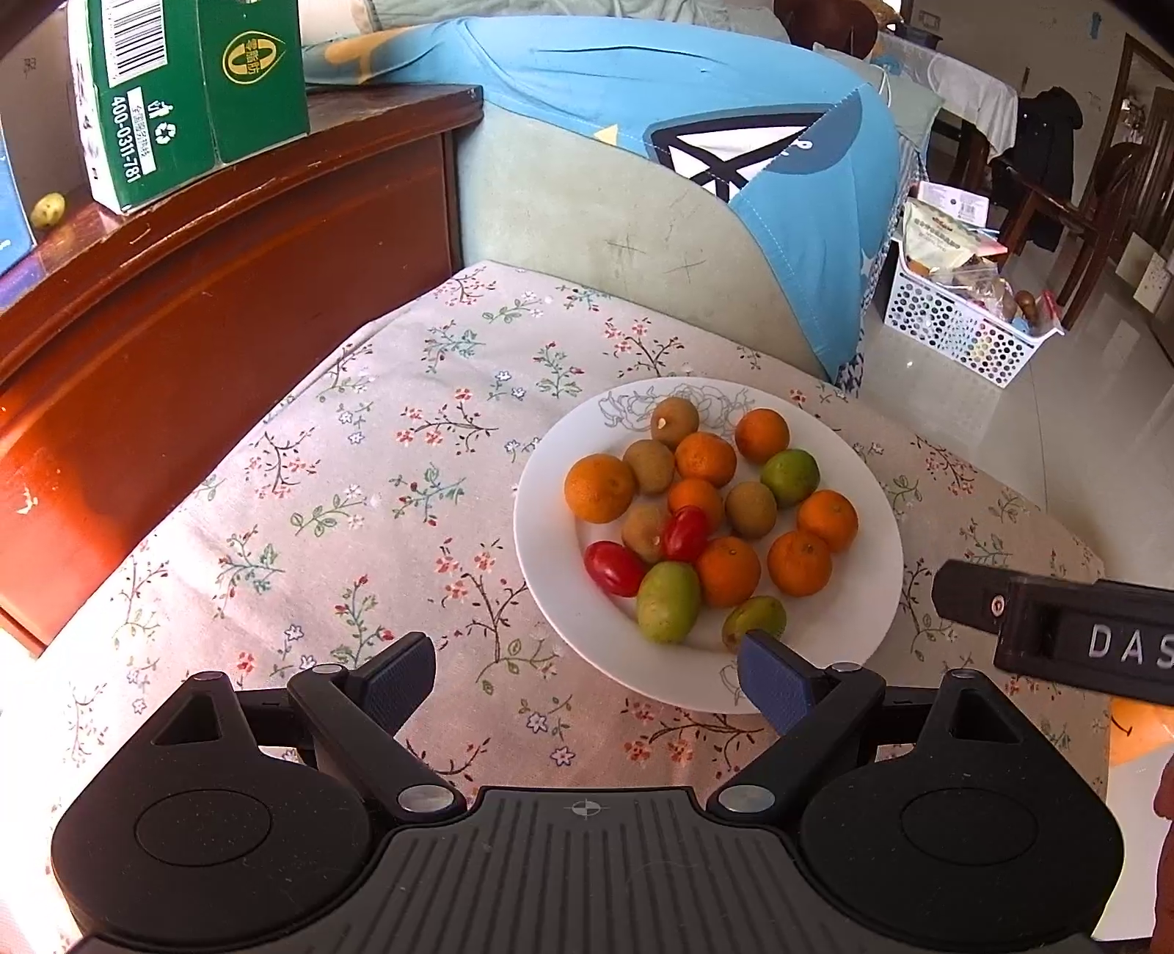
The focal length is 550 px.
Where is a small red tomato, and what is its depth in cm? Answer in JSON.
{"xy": [617, 571], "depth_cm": 24.3}
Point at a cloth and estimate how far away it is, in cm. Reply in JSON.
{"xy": [356, 521], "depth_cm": 27.6}
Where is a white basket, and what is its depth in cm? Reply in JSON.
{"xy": [960, 329], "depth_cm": 95.5}
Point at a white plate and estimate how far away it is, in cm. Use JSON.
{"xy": [845, 621], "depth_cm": 23.9}
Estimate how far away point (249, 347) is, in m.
0.29
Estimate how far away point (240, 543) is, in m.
0.26
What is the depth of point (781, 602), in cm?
25.2
